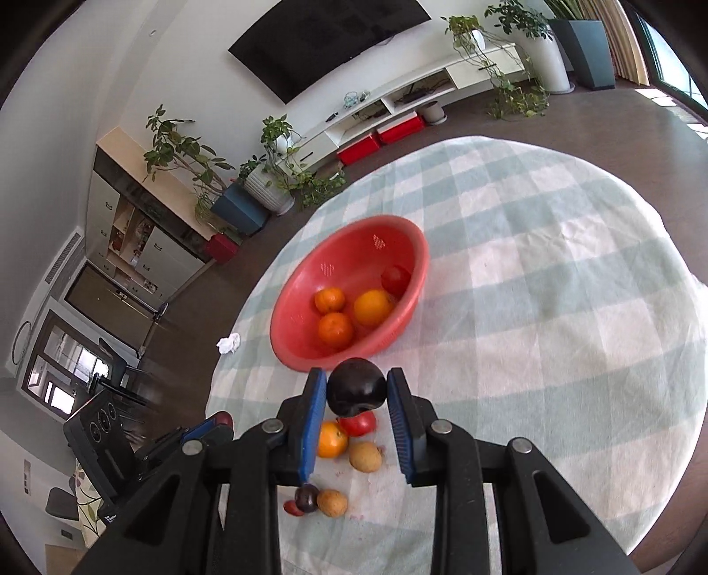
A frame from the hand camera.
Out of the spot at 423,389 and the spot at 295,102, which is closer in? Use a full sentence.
In the depth comparison of the spot at 423,389 and the spot at 295,102, the closer one is the spot at 423,389.

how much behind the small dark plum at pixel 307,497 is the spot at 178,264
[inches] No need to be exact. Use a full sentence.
The offset in depth of the spot at 178,264 relative to the small dark plum at pixel 307,497 is 123 in.

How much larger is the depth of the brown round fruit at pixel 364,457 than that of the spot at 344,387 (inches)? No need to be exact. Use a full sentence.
Relative to the spot at 344,387, the brown round fruit at pixel 364,457 is further back by 3 in.

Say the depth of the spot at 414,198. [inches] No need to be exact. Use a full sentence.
The range from the camera to the spot at 414,198 is 15 in.

